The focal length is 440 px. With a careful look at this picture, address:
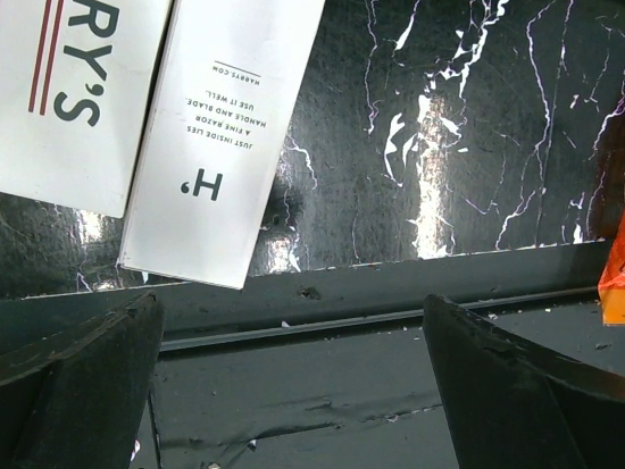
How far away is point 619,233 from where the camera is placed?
29.2cm

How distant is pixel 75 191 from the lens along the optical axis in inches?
7.02

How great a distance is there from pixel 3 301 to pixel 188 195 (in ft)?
0.370

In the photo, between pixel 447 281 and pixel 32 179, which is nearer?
pixel 32 179

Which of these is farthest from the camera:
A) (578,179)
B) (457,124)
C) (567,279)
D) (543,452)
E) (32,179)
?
(567,279)

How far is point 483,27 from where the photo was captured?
0.243 m

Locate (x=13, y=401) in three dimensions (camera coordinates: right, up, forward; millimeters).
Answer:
(-47, -26, 67)

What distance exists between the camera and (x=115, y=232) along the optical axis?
218mm

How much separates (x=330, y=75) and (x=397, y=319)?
0.152 meters

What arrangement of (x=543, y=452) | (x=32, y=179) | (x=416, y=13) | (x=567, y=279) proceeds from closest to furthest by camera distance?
1. (x=543, y=452)
2. (x=32, y=179)
3. (x=416, y=13)
4. (x=567, y=279)

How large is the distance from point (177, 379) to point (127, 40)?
0.571 ft

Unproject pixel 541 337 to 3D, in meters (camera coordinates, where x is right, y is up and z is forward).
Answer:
(0.158, -0.072, 0.306)

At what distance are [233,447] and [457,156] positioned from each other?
0.217m

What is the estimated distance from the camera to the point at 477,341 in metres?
0.107

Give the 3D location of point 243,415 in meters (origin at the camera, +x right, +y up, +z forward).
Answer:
(-0.041, -0.108, 0.259)

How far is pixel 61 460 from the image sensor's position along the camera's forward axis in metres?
0.082

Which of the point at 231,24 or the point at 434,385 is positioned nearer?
the point at 231,24

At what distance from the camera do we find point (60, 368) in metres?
0.081

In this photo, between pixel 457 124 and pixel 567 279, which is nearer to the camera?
pixel 457 124

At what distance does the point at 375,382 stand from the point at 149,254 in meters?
0.164

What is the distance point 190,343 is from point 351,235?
0.111 metres

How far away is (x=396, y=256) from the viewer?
0.860ft

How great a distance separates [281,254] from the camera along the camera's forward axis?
0.244m
